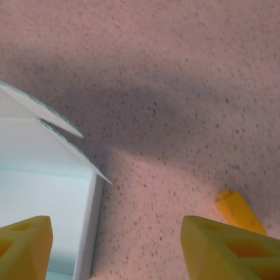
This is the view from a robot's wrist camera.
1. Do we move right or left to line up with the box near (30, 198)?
left
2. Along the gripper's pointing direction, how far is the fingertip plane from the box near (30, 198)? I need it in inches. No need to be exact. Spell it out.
five inches
